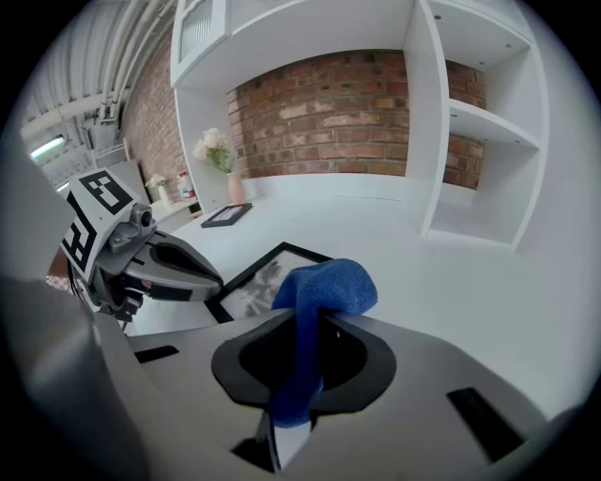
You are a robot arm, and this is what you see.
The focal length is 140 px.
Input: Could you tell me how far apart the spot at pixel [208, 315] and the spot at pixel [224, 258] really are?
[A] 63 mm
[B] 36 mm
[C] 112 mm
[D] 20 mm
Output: [C]
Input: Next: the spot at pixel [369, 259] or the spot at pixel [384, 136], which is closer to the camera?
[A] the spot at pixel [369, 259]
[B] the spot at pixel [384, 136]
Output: [A]
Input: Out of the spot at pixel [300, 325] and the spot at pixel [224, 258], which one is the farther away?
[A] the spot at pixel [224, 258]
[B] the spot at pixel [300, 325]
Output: [A]
